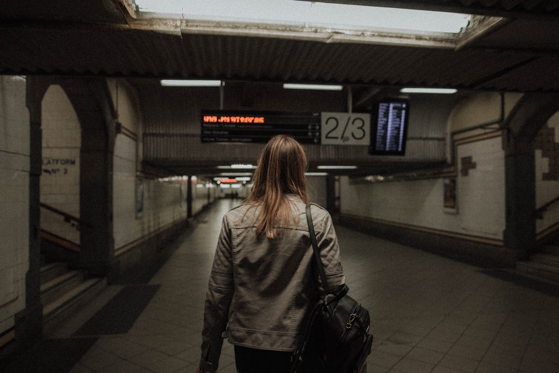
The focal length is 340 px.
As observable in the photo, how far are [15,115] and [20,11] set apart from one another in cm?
188

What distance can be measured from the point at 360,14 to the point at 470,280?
6130mm

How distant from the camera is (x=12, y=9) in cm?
225

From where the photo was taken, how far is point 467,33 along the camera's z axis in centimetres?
279

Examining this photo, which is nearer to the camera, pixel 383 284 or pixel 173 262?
pixel 383 284

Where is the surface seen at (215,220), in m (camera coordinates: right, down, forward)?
(-4.01, 2.11, 21.36)

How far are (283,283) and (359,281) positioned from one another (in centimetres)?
587

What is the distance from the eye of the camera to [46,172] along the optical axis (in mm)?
6453

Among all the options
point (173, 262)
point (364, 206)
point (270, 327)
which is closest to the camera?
point (270, 327)

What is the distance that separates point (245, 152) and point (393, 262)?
15.8 feet

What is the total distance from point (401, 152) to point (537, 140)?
3032mm

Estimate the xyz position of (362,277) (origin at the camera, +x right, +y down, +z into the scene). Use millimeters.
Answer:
(1749, 1930, 7211)

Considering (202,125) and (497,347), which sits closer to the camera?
(497,347)

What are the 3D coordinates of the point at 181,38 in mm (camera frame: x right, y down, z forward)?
(-794, -1202, 2754)

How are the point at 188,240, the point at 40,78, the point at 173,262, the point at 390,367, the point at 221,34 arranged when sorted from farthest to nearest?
the point at 188,240 → the point at 173,262 → the point at 40,78 → the point at 390,367 → the point at 221,34

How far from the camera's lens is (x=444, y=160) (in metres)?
9.82

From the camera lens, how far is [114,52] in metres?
2.95

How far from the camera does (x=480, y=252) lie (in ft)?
28.0

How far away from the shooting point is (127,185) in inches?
297

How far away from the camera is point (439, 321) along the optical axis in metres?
4.71

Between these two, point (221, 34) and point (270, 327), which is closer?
point (270, 327)

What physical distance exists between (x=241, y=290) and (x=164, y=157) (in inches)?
301

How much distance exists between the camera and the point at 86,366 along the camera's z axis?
3457 mm
